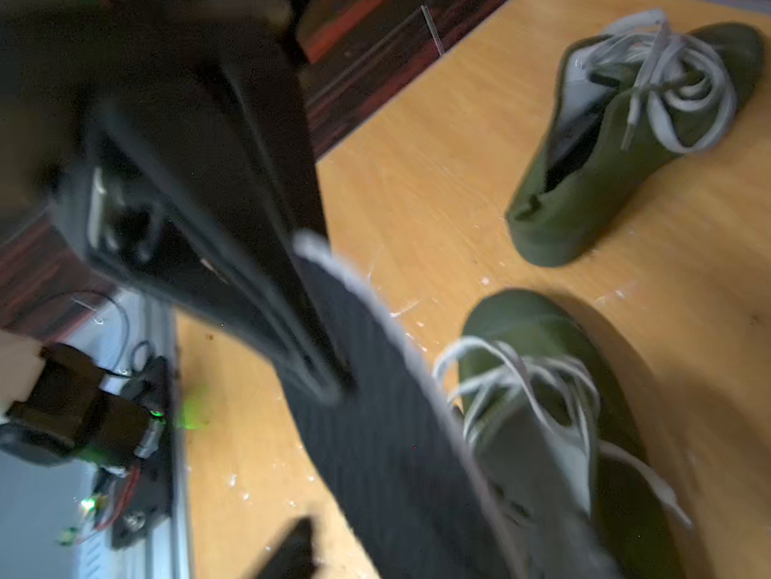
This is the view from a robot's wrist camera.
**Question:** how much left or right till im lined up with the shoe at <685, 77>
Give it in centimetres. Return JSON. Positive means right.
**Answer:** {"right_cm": 17.7}

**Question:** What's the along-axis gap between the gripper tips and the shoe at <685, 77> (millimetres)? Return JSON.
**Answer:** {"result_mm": 266}

